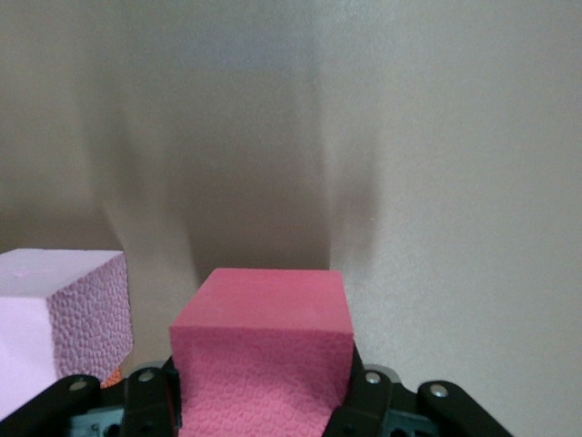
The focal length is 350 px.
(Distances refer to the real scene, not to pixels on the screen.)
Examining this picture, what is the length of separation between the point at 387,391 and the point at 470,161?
0.117m

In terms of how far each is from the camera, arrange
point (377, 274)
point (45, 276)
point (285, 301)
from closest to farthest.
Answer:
point (285, 301)
point (45, 276)
point (377, 274)

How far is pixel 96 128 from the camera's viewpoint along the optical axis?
17.6cm

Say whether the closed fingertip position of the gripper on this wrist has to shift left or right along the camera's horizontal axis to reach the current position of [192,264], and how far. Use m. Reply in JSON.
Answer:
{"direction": "left", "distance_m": 0.044}

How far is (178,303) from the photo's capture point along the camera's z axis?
19.5cm

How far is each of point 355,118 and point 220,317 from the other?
11.0 cm

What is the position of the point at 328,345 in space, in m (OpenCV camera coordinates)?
(0.011, 0.039, 0.112)

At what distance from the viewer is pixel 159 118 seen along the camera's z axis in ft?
0.569

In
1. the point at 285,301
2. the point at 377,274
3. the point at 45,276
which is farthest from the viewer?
the point at 377,274

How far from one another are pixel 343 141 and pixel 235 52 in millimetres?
66

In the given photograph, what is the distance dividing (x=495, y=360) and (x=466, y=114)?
0.132 meters

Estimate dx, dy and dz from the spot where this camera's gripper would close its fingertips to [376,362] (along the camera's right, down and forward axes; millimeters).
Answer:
(57, 16, 31)

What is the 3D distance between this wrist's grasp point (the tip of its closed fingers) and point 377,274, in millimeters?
68

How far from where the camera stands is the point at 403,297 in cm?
18.6

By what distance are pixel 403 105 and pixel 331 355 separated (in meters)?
0.118

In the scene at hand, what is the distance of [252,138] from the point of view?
0.568 ft

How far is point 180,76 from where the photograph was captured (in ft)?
0.552

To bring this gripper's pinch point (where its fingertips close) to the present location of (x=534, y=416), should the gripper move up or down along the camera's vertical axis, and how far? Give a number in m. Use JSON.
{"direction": "down", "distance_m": 0.047}

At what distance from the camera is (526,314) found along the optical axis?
18.4cm

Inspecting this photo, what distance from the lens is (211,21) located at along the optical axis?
16.2cm

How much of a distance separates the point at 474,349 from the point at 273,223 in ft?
0.422

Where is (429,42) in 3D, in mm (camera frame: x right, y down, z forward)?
(62, -82, 159)

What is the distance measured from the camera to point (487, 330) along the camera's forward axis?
0.187 metres

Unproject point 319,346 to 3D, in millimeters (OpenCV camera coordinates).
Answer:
(8, 39, 112)

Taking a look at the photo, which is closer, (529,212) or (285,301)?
(285,301)

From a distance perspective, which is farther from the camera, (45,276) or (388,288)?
(388,288)

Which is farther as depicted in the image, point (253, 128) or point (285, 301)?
point (253, 128)
